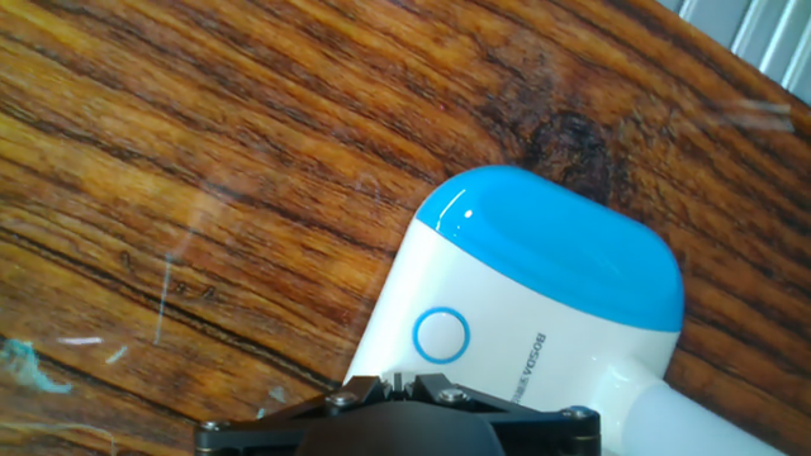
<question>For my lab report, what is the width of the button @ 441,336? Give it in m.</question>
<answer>0.025m.</answer>
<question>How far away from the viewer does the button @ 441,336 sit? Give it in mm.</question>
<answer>260mm.</answer>
